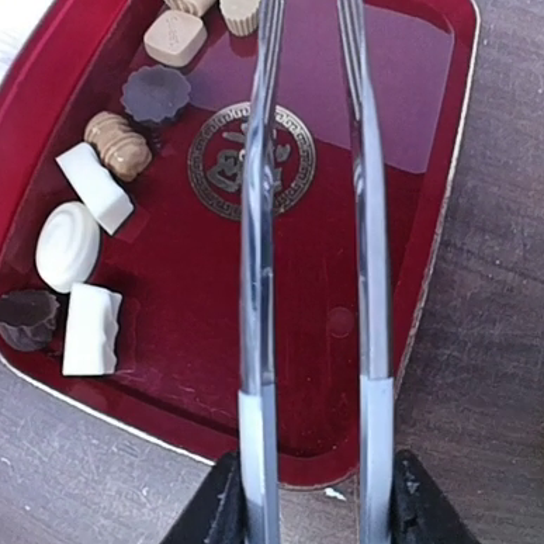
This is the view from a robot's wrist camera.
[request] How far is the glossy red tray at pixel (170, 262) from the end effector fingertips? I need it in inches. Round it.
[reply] I estimate 5 inches.
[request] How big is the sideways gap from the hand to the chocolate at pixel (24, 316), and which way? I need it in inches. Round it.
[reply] Around 4 inches left.
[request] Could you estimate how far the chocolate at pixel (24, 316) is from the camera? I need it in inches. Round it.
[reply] About 6 inches.
